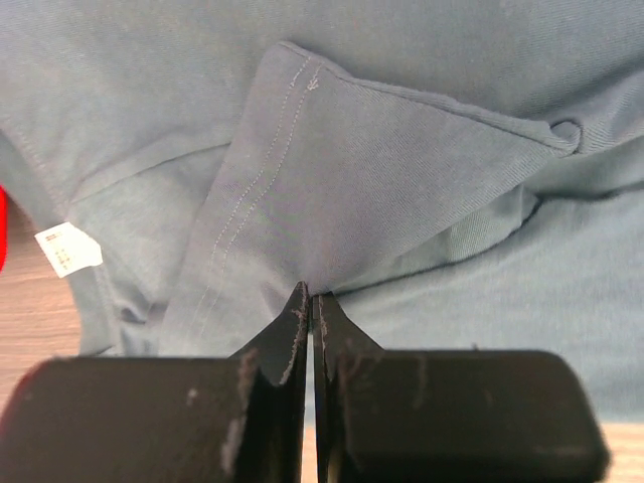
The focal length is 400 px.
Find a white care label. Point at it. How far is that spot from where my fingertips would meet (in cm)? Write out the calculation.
Where the fingertips would meet: at (313, 292), depth ≈ 14.9 cm
White care label: at (70, 249), depth ≈ 21.0 cm
Forward = object depth − fingertip depth = 21.0 − 14.9 = 6.1 cm
Right of the fingertips ≈ -13.2 cm
Down from the fingertips ≈ -1.5 cm
Straight-line distance = √(forward² + right² + down²) = √(6.1² + (-13.2)² + (-1.5)²) = 14.6 cm
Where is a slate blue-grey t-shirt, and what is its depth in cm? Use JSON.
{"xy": [430, 161], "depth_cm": 13.4}
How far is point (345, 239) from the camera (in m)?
0.150
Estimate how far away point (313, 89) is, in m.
0.144
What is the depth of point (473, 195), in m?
0.132
